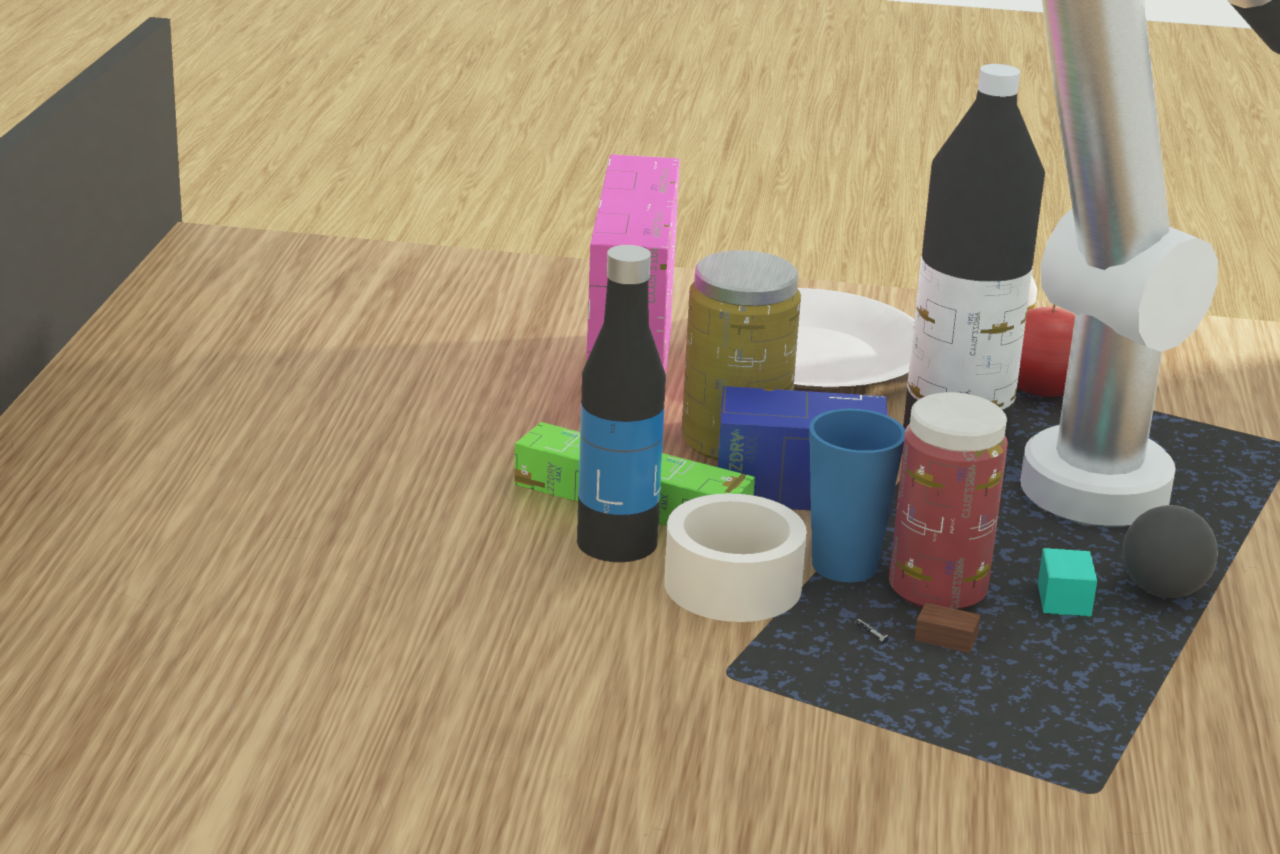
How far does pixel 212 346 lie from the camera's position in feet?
6.108

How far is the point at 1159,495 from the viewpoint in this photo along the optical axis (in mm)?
1638

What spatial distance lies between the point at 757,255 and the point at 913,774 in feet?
1.667

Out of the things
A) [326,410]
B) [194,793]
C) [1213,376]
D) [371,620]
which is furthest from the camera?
[1213,376]

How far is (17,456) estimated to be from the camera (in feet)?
5.473

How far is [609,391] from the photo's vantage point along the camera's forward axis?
1.501m

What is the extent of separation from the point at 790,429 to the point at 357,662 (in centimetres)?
38.5

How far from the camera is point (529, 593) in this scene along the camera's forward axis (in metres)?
1.518

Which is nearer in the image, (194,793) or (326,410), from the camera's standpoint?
(194,793)

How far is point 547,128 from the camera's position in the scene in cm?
498.0

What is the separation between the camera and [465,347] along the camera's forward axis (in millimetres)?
1881

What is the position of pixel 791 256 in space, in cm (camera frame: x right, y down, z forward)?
(30.7, -34.6, 434.1)

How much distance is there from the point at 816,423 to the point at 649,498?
0.434 feet

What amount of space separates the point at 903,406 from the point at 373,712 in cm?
61.9

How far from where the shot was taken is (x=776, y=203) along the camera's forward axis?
460.6 centimetres

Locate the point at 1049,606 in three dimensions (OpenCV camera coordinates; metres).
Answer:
(0.290, 0.127, 1.518)

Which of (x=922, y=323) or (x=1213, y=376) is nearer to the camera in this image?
(x=922, y=323)

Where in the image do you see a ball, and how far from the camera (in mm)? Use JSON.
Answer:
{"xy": [1170, 551], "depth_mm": 1508}
